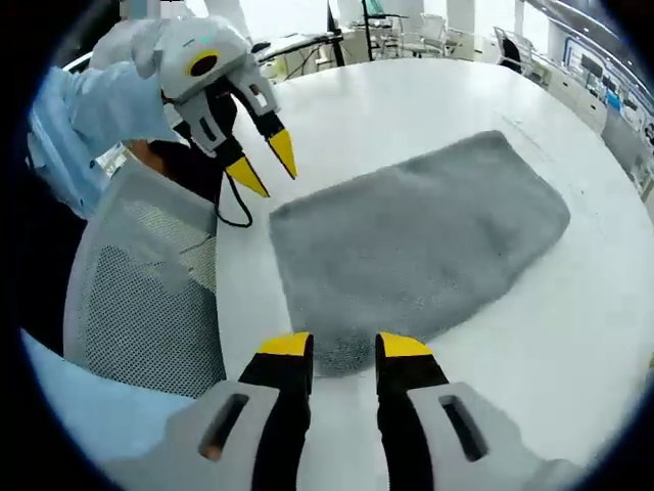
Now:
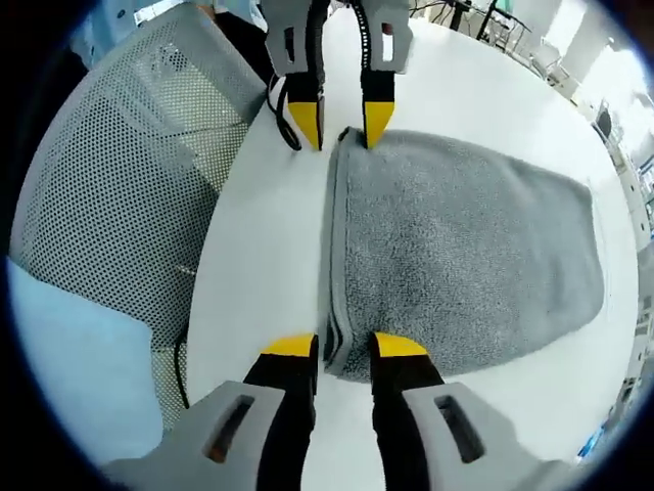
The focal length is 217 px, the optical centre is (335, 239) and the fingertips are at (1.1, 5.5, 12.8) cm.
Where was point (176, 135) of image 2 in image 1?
[169, 260]
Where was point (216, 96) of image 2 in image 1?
[184, 224]
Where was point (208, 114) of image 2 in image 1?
[185, 238]
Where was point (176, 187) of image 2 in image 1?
[183, 297]
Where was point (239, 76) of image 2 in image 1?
[193, 203]
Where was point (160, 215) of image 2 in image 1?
[179, 319]
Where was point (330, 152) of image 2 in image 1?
[268, 228]
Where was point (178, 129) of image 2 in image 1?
[168, 255]
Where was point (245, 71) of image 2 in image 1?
[195, 197]
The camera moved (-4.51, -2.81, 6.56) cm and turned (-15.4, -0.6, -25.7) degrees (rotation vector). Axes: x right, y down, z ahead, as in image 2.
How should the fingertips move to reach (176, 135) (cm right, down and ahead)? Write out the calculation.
Same point in image 1: (169, 260)
Lens distortion: too large to triangulate
Depth by eye ≈ 15.2 cm
Right of the camera ≈ -15.7 cm
Down from the camera ≈ -10.2 cm
Offset = (right, down, depth) - fingertips = (-15.7, -10.2, 15.2) - (1.1, 5.5, 12.8) = (-16.8, -15.7, 2.4) cm
Would the fingertips close on that exact spot? no
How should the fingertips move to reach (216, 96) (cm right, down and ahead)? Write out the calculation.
Same point in image 1: (184, 224)
Lens distortion: too large to triangulate
Depth by eye ≈ 16.9 cm
Right of the camera ≈ -12.8 cm
Down from the camera ≈ -15.3 cm
Offset = (right, down, depth) - fingertips = (-12.8, -15.3, 16.9) - (1.1, 5.5, 12.8) = (-13.9, -20.8, 4.1) cm
Would the fingertips close on that exact spot? no
